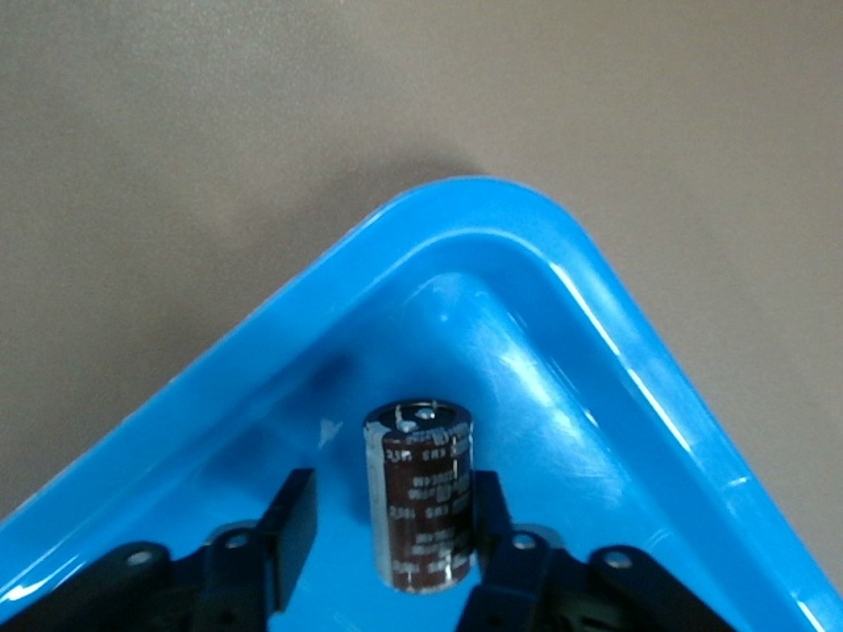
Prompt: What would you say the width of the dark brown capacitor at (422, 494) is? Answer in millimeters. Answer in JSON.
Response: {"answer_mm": 27}

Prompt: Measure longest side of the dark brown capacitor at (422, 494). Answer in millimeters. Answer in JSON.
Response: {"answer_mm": 51}

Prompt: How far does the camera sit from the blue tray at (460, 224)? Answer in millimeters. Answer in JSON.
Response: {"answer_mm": 115}

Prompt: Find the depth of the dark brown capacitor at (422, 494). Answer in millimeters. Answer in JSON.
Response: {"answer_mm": 129}

